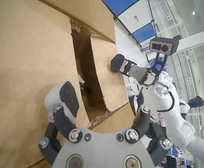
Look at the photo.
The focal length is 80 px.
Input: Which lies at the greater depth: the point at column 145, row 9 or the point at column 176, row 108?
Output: The point at column 145, row 9 lies farther out.
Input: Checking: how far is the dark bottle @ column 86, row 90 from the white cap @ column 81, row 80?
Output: Close to 1.9 inches.
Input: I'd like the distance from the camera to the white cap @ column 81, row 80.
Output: I'd estimate 12.4 inches.
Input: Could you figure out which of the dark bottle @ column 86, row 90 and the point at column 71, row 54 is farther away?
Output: The dark bottle @ column 86, row 90 is farther.
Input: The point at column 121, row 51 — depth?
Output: It's about 102.8 inches away.
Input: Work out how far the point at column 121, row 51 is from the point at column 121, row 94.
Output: About 105.6 inches apart.
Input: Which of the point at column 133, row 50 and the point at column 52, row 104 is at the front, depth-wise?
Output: The point at column 52, row 104, I think.
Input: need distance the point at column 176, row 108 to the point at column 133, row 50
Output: Straight line: 162.4 inches.
